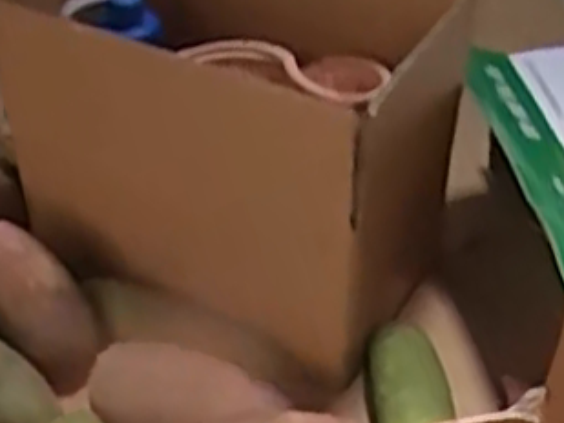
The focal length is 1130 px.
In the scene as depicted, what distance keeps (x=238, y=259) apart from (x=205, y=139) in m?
0.106

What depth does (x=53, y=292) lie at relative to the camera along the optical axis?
91.8 cm

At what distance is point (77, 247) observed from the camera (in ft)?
3.243

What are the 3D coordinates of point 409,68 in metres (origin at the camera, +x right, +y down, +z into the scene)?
(0.089, -0.100, 0.802)

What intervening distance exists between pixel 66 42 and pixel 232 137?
0.144 meters

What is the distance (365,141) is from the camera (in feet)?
2.600

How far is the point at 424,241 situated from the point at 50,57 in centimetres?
37.9

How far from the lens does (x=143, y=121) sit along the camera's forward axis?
2.865 feet

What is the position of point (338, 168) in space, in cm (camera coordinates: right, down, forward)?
(4.1, -3.1, 82.9)

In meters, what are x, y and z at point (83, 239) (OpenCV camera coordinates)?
(-0.174, 0.025, 0.978)

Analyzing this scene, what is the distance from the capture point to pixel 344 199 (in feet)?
2.752

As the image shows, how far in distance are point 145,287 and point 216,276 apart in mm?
77

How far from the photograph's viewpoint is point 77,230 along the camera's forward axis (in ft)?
3.202

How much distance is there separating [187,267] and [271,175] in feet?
0.406

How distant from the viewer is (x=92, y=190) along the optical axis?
0.948 metres

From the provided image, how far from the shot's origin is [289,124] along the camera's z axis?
2.717 ft

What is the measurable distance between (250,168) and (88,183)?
0.521 ft

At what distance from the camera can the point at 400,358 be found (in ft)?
2.956
